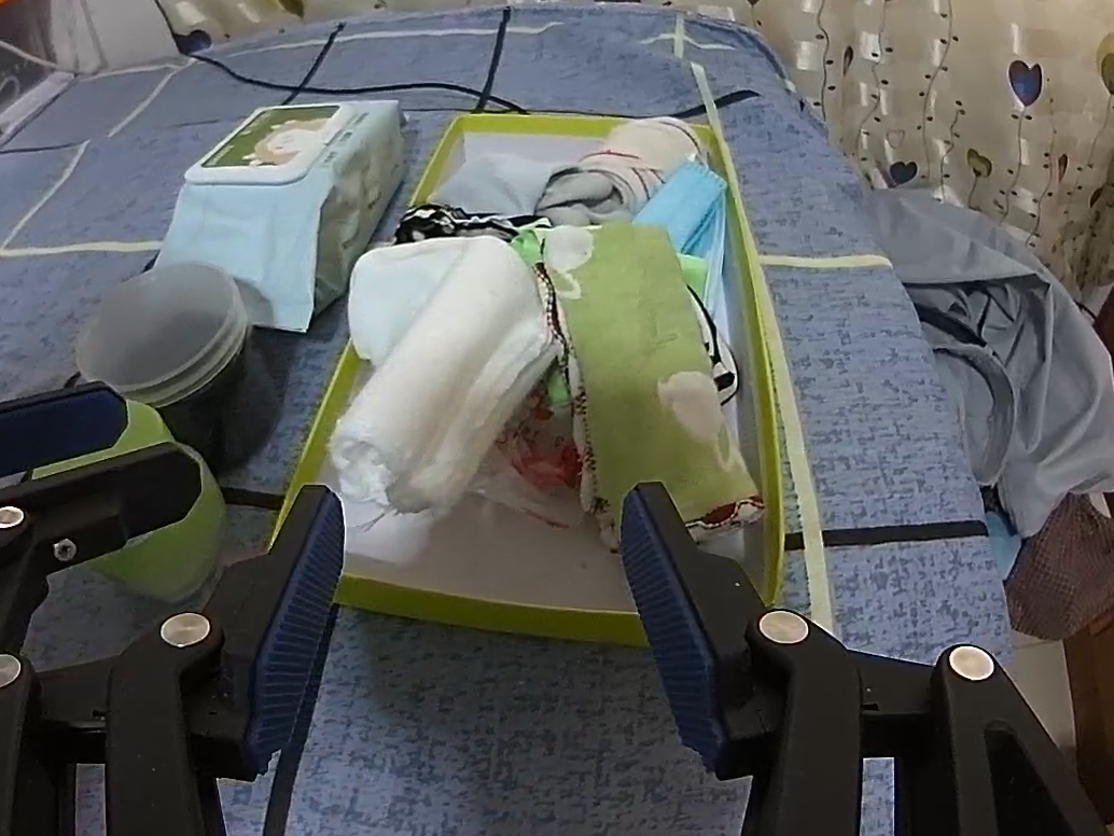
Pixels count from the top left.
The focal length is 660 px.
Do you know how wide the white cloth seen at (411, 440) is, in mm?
40 mm
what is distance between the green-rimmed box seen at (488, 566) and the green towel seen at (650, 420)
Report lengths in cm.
7.3 cm
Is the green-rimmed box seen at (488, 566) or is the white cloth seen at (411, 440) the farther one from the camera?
The green-rimmed box
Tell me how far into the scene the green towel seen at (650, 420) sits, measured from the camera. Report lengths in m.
0.190 m
